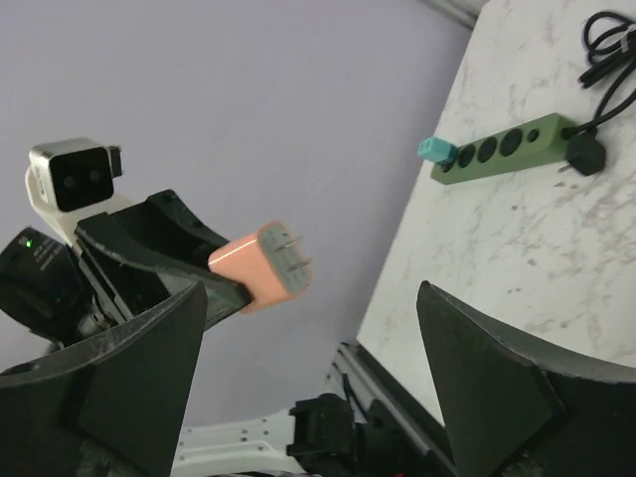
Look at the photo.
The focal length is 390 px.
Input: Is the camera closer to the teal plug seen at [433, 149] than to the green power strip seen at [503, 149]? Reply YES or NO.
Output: NO
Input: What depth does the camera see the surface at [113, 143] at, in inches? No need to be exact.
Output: 27
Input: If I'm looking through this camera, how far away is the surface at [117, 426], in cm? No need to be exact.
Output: 8
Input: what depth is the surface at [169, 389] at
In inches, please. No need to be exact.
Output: 4
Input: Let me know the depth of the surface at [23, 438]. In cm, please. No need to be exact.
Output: 6
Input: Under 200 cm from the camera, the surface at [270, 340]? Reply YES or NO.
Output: YES
